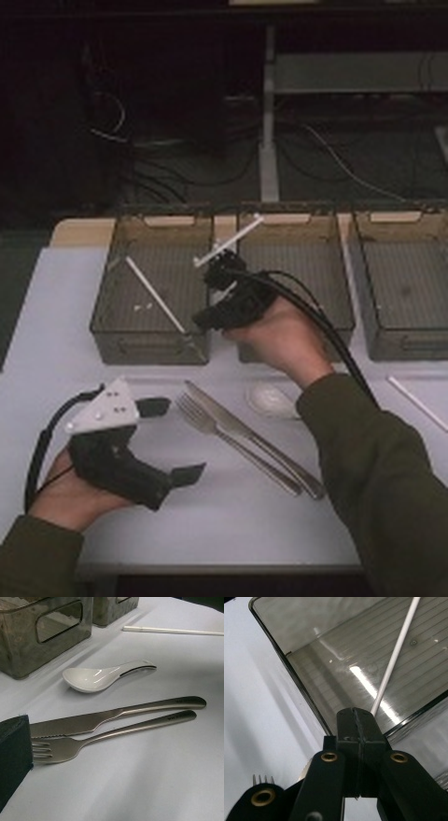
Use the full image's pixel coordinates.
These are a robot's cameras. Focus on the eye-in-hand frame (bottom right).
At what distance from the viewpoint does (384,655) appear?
0.220 meters

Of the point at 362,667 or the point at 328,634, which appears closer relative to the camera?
the point at 362,667

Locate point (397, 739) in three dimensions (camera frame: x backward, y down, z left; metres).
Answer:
(-0.184, 0.027, -0.055)

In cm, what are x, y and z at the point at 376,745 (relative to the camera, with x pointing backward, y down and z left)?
(-8.0, 1.5, -1.6)

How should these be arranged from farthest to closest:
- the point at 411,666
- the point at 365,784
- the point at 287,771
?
the point at 411,666 → the point at 287,771 → the point at 365,784

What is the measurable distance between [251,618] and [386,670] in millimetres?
197

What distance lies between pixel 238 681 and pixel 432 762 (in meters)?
0.220

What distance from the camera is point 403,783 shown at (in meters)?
0.062

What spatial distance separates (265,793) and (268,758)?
143 mm

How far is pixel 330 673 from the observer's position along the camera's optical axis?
221 millimetres

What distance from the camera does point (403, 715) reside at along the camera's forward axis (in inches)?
7.53

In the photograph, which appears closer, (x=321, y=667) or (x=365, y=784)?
(x=365, y=784)

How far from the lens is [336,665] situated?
0.733 ft

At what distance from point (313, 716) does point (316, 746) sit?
0.032 meters

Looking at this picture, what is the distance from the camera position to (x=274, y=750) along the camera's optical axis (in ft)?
0.647

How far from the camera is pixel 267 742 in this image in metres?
0.201

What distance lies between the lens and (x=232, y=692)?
0.755ft

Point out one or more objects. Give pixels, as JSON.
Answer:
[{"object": "bin", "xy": [284, 653]}]
